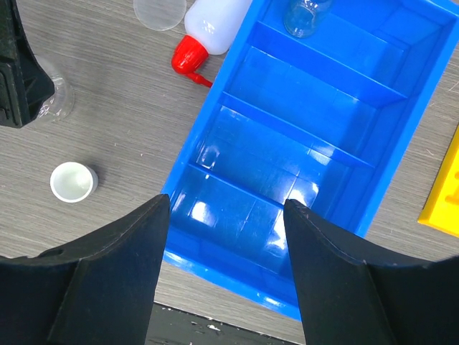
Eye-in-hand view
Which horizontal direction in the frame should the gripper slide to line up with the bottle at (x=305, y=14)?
Right.
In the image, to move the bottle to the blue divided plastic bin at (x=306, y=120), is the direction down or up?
Down.
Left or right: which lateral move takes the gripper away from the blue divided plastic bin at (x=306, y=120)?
Left.
